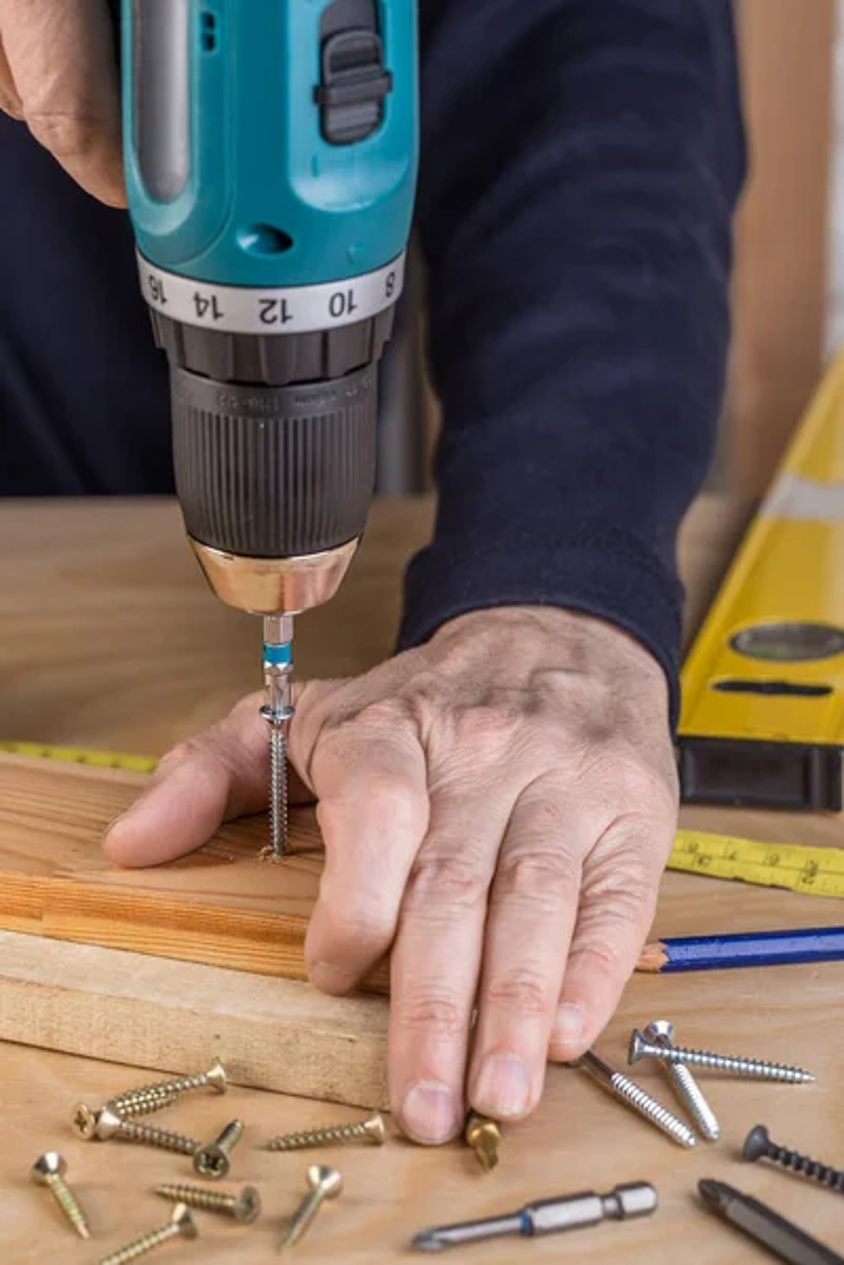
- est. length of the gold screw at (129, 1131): 2.7 cm
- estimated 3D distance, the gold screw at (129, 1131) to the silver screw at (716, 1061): 12.8 cm
